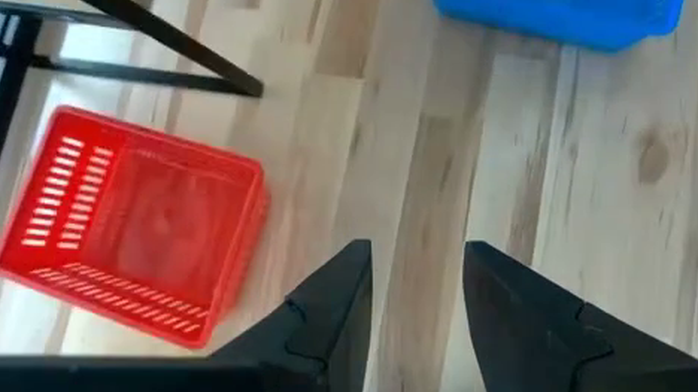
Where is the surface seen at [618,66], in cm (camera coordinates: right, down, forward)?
(18.1, -8.7, 30.8)

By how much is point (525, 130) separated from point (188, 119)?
244 mm

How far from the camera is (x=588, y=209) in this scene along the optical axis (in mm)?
301

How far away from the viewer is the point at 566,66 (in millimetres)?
316

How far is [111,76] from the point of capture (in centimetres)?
38.6

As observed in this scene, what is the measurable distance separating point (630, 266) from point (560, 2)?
7.25 inches

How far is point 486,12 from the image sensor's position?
305mm

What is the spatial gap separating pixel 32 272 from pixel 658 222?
40.0 cm

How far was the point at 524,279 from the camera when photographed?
0.082 m

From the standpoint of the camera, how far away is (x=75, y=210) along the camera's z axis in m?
0.354

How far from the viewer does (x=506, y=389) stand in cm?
8.0

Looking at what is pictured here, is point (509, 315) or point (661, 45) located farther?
point (661, 45)

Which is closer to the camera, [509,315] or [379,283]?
[509,315]

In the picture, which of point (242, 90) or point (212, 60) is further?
point (242, 90)

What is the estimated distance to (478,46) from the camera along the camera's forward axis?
1.084 ft

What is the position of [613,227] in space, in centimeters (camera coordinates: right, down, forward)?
(16.9, 2.0, 29.6)

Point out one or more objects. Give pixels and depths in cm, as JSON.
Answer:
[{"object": "red basket", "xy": [133, 228], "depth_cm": 36.1}]

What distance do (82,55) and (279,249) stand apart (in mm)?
229
